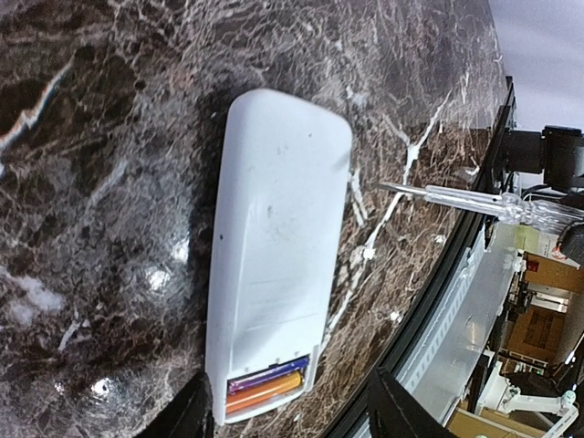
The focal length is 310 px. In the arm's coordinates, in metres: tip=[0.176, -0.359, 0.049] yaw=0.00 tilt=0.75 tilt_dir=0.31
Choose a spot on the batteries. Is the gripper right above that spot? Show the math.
Batteries: pixel (266, 383)
Going straight down, the gripper lands at: (251, 356)
Gap right in the picture ~ 0.008 m
Gap up in the picture ~ -0.020 m
Picture right, in the arm's axes = (cos(yaw), sin(yaw)) = (cos(0.00), sin(0.00)) = (1.000, 0.000)
Picture up, in the arm's axes = (-sin(yaw), cos(yaw)) = (0.000, 1.000)
Move = gap right * picture right + gap up * picture up = 0.008 * (1.000, 0.000) + (-0.020) * (0.000, 1.000) = (0.008, -0.020) m
Goal = tip + move = (0.176, -0.359) + (0.008, -0.020) = (0.184, -0.379) m
Length of the move = sqrt(0.008**2 + (-0.020)**2) = 0.022 m
Lined up (within 0.02 m)? 0.022 >= 0.02, so no
